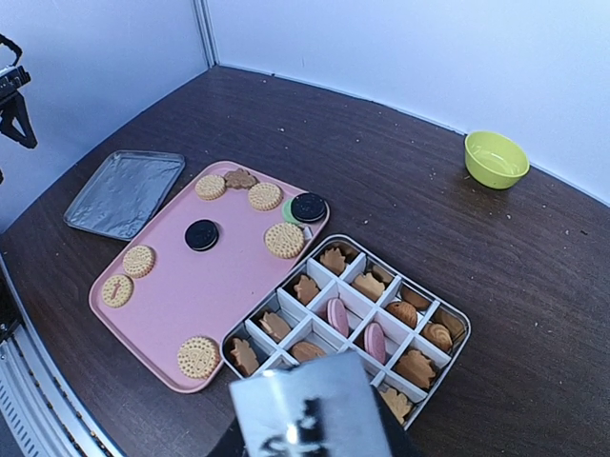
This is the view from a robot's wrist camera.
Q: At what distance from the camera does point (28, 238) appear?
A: The camera is 0.440 m from point (28, 238).
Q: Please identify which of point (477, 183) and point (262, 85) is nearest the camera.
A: Point (477, 183) is nearer the lens.
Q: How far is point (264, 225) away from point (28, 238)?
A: About 0.460 m.
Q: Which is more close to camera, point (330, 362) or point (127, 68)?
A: Should be point (330, 362).
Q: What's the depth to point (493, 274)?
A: It's 0.370 m away.
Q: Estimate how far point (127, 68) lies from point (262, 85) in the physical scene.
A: 0.335 m or so.
